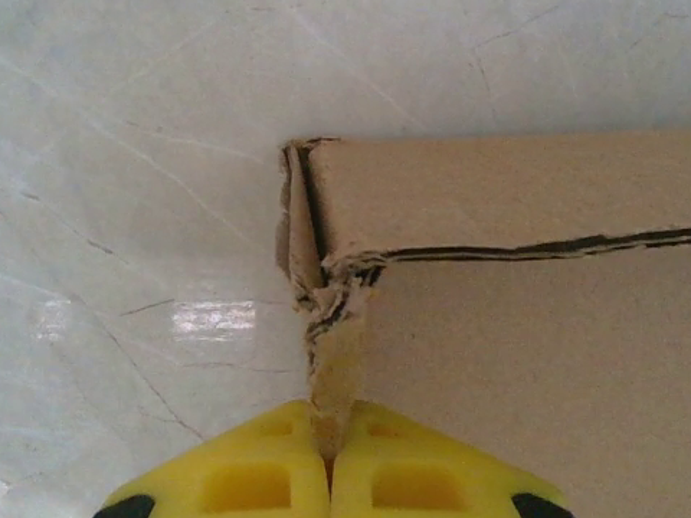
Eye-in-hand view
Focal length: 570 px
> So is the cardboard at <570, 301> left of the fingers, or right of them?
right
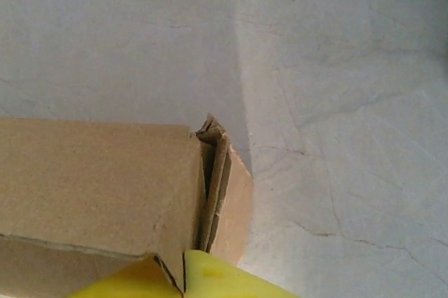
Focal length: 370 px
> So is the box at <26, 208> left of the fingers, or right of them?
left
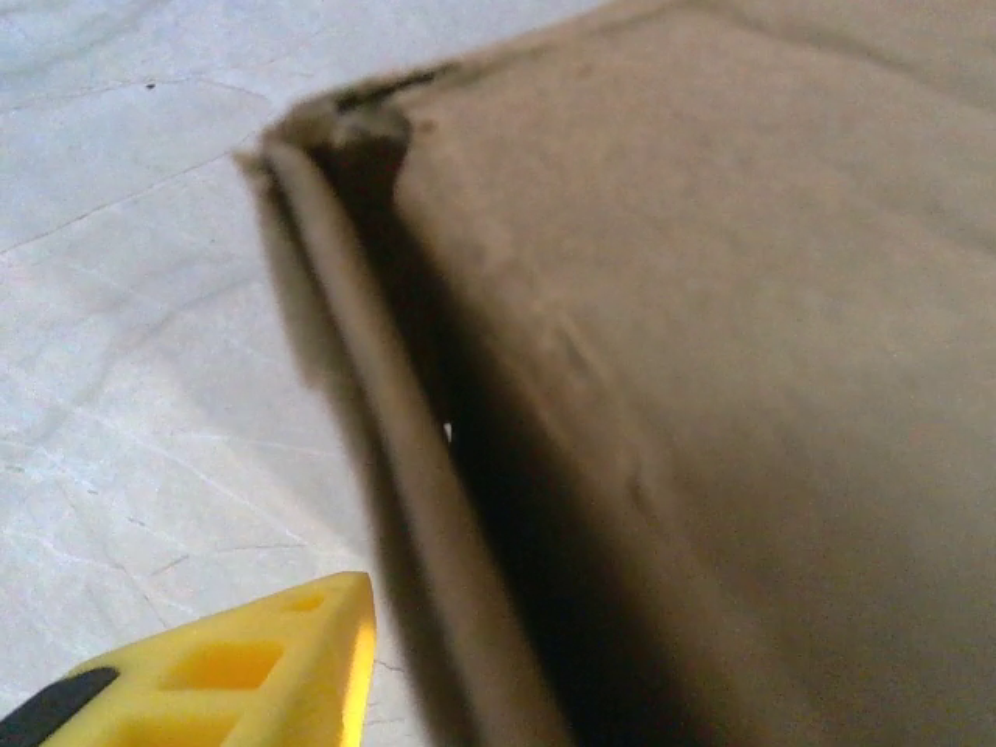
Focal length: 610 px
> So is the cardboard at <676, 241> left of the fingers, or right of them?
right
